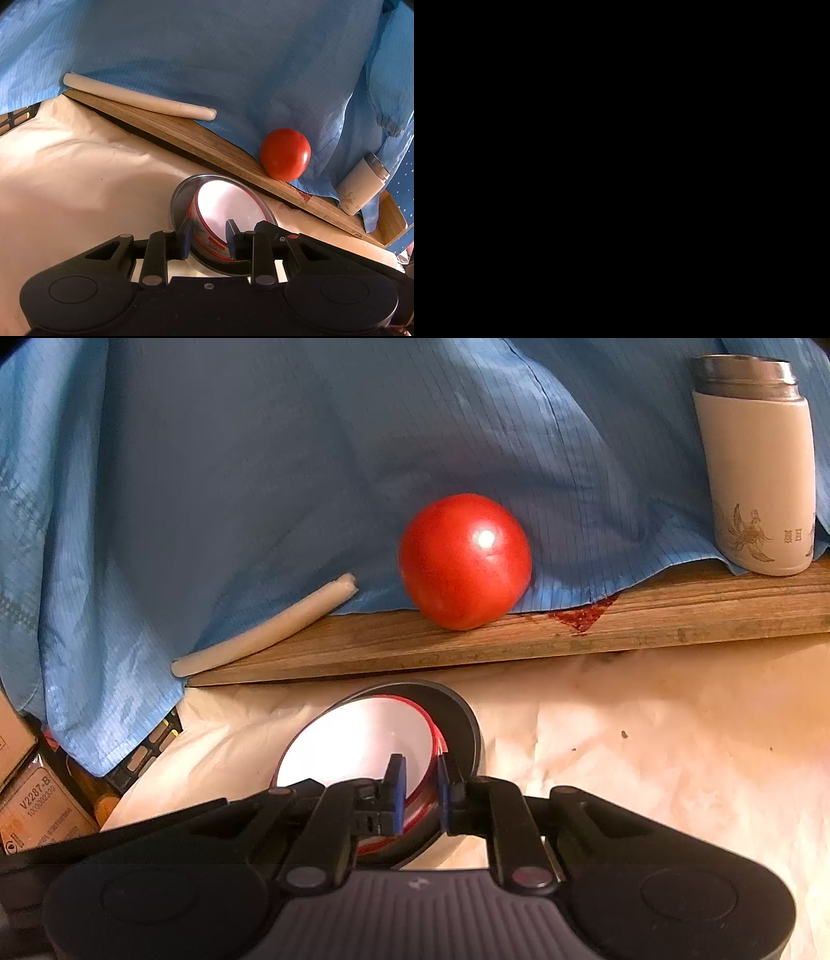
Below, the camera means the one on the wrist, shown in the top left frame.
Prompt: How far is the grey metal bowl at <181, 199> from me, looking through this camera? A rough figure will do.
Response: 18 cm.

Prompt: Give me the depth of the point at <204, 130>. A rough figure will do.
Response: 26 cm.

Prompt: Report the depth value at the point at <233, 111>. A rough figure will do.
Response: 27 cm.

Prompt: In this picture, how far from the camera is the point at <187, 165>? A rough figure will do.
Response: 27 cm.

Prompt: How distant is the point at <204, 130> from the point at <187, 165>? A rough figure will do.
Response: 5 cm.

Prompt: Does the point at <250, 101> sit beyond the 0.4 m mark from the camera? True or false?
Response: False.

